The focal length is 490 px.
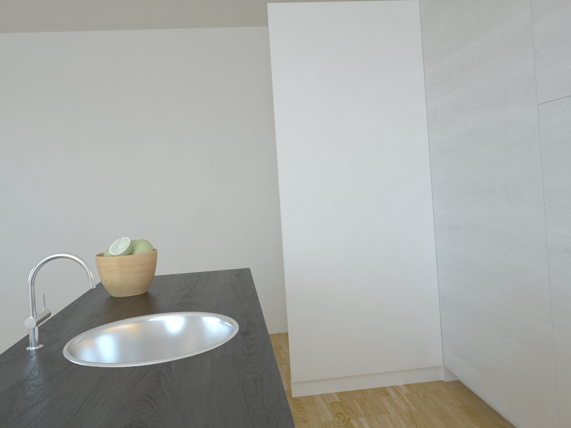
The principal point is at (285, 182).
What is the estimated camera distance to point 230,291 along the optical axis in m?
1.63

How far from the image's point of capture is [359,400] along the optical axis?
114 inches

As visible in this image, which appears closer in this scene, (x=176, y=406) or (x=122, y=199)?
(x=176, y=406)

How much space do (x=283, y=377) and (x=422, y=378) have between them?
91 cm

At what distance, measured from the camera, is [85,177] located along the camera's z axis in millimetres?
4158

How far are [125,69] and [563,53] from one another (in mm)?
3409

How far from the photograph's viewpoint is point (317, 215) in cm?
301

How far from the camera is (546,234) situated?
6.57ft

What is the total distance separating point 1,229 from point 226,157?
1936mm

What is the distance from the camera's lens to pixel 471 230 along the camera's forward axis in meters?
2.62

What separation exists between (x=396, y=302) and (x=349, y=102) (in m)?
1.27

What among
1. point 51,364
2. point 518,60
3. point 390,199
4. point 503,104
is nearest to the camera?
point 51,364

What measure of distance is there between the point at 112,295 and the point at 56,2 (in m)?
2.72

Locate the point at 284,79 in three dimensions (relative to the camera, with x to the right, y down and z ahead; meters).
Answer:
(-0.01, -0.63, 3.00)

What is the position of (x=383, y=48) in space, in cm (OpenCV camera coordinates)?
(61, -84, 307)

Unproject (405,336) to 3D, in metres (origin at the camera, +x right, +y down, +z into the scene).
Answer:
(0.74, 0.96, 3.06)

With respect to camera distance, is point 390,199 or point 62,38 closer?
point 390,199

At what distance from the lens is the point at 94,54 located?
418 centimetres

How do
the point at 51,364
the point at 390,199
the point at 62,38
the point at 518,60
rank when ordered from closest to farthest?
the point at 51,364 → the point at 518,60 → the point at 390,199 → the point at 62,38

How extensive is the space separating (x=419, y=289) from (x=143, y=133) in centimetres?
259

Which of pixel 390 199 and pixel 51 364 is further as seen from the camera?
pixel 390 199

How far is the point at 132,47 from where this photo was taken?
4.22 meters

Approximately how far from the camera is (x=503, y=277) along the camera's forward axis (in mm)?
2340
